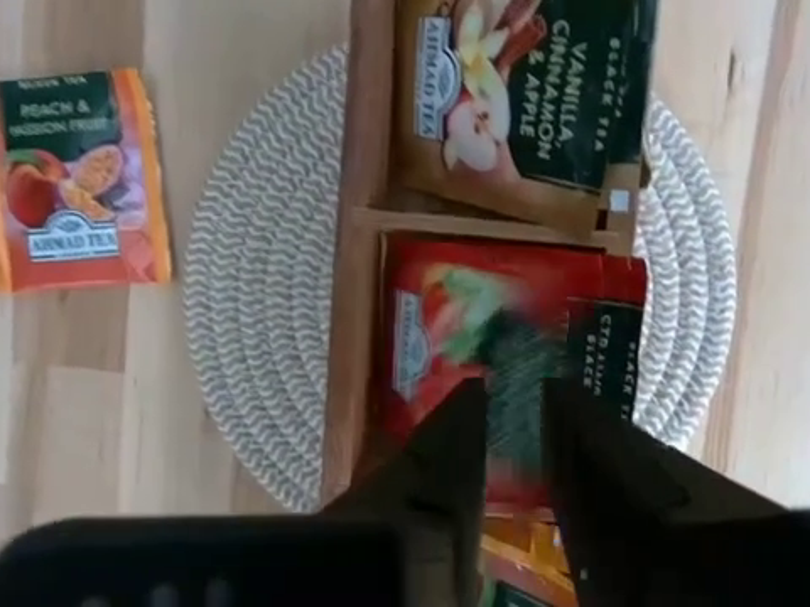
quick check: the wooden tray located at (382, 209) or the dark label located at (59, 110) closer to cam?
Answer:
The wooden tray is in front.
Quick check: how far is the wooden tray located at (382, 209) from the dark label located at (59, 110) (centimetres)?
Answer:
Close to 13.8 cm.
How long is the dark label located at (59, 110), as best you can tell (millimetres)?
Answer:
It comes to about 41 mm.
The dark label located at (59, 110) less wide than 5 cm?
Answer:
Yep.
